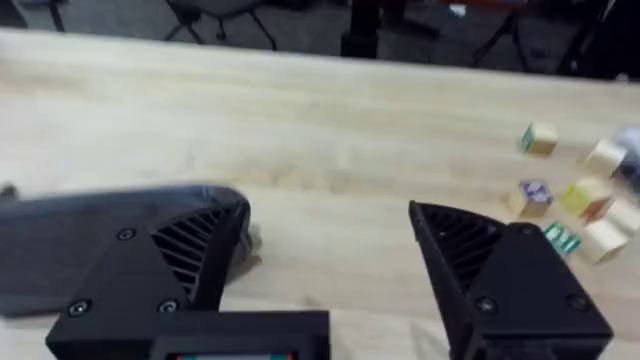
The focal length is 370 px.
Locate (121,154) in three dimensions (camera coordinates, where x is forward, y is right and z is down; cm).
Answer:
(46.3, -25.7, -2.6)

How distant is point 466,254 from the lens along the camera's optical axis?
0.13 m

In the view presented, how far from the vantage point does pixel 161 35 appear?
2.50 m

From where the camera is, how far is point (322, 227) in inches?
15.73

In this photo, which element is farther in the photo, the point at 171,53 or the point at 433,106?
the point at 171,53

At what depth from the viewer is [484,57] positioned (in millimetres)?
2524

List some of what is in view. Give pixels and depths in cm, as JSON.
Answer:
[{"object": "bag", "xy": [60, 245], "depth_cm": 29.0}]

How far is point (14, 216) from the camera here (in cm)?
28.2

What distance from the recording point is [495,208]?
0.43 m

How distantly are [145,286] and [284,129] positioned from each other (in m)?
0.41

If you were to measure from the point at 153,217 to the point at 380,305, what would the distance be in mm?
215

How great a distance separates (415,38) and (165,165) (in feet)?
8.68

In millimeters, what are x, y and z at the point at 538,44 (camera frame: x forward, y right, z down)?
(2698, 1581, -964)

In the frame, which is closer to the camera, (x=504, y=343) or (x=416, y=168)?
(x=504, y=343)

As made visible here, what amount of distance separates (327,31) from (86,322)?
3.08 m

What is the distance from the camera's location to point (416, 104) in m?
0.56

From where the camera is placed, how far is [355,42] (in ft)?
5.00

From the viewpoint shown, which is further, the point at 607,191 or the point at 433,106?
the point at 433,106
